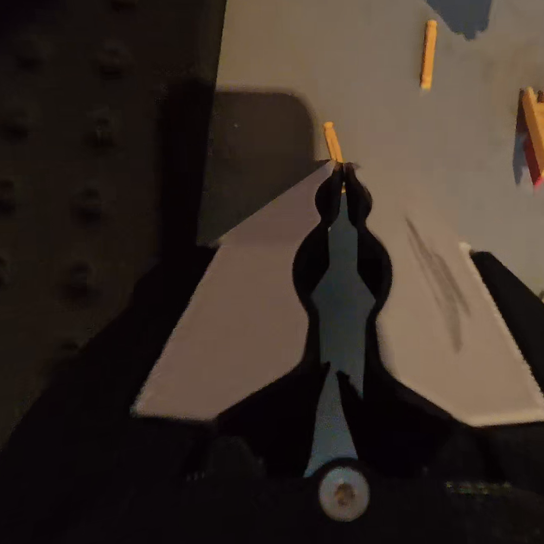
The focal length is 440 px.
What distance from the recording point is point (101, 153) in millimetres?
136

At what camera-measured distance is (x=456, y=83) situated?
147 millimetres

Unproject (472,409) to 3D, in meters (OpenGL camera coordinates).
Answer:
(0.030, -0.020, -0.064)

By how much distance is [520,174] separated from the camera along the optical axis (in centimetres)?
14.7

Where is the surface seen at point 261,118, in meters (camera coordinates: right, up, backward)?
(-0.003, 0.056, -0.153)

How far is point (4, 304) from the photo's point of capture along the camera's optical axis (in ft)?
0.460

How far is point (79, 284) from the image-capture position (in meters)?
0.138

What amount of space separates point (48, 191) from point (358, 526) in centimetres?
12.4

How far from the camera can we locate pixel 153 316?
0.086 m

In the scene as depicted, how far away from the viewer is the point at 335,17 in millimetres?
150

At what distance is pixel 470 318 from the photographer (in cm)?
7.6

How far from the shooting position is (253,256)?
0.096 meters

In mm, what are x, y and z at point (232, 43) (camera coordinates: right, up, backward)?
(-13, 84, -153)
